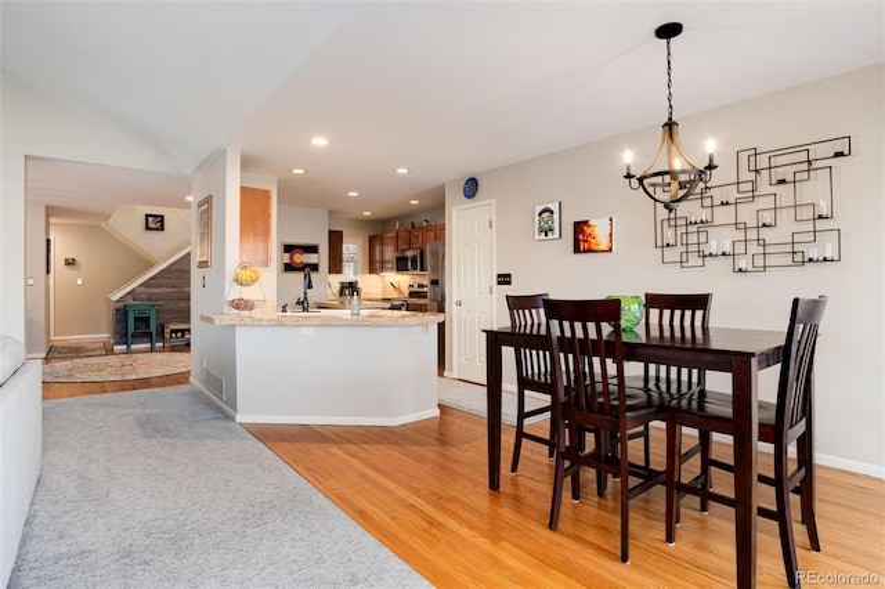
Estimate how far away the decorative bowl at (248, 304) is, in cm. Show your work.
Endpoints: (225, 301), (264, 305)
True span ~ 32.8 cm
Span in pixels = sqrt((264 - 225)**2 + (305 - 301)**2) = 39 px
Focal length ~ 510 px
Distance = focal length * true span / span in pixels = 510 * 32.8 / 39 = 428.9 cm
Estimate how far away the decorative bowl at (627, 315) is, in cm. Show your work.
Endpoints: (605, 298), (642, 298)
True span ~ 19.1 cm
Span in pixels = 642 - 605 = 37 px
Distance = focal length * true span / span in pixels = 510 * 19.1 / 37 = 263.3 cm
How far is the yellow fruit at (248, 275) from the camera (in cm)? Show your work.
Endpoints: (233, 275), (261, 275)
True span ~ 23.6 cm
Span in pixels = 261 - 233 = 28 px
Distance = focal length * true span / span in pixels = 510 * 23.6 / 28 = 429.9 cm
